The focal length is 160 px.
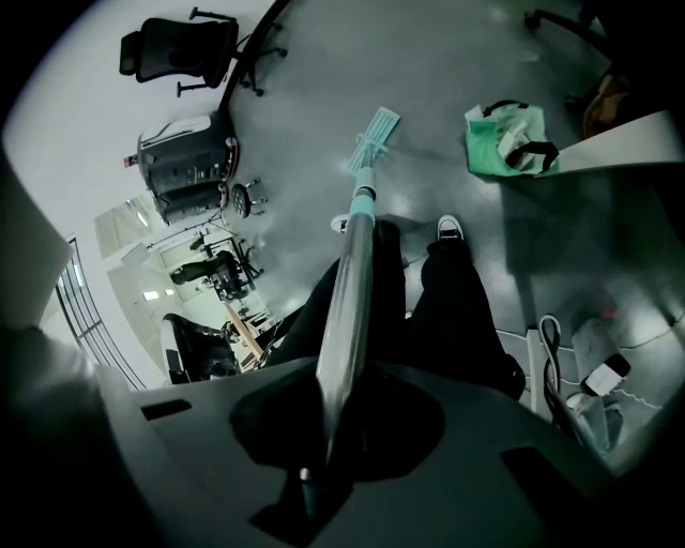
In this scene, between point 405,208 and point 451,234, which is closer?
point 451,234

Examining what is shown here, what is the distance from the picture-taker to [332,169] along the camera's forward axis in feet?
2.730

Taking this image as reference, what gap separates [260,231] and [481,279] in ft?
6.613

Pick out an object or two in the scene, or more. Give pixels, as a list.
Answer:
- handle (348, 311)

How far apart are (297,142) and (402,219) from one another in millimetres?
867

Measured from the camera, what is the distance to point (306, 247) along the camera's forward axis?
1.305 m

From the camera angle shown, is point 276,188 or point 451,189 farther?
point 276,188

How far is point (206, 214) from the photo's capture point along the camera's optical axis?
2075 mm

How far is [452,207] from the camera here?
0.570 meters

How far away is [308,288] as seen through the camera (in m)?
1.587

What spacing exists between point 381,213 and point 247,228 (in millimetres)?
1918

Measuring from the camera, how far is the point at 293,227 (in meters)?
1.294

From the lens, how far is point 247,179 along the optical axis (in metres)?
1.442

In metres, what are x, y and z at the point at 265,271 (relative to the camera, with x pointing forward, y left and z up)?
(2.178, 1.096, 0.053)

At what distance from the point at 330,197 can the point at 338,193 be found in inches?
2.93

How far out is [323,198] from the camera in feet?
3.167

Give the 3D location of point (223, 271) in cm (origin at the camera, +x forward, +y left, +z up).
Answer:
(184.8, 157.7, 4.9)

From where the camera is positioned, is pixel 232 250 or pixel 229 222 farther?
pixel 232 250
